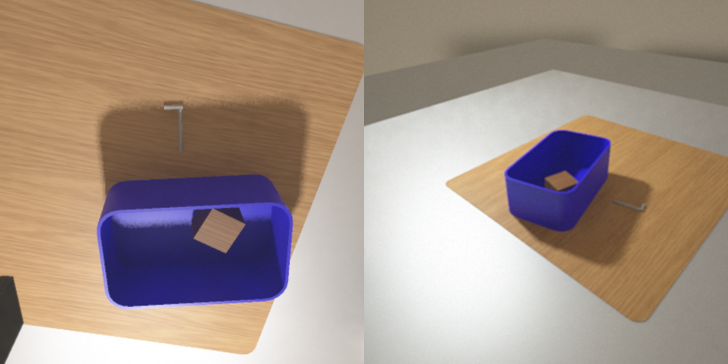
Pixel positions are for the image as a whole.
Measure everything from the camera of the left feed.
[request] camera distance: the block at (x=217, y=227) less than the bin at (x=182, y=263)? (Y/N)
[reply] Y
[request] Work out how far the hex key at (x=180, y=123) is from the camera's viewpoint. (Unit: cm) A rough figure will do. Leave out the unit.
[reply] 39
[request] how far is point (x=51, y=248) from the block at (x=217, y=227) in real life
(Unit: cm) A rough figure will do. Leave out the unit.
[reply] 19
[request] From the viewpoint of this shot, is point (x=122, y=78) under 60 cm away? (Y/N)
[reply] Y
